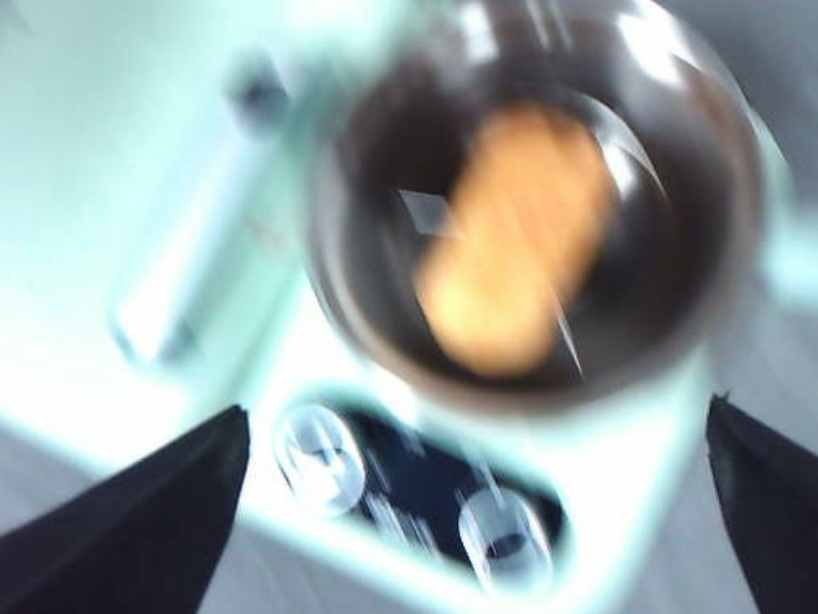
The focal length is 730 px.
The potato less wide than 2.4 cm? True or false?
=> false
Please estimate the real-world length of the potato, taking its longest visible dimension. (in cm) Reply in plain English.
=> I'd say 9.3 cm.
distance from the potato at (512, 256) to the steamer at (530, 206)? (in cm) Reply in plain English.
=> Close to 1.8 cm.
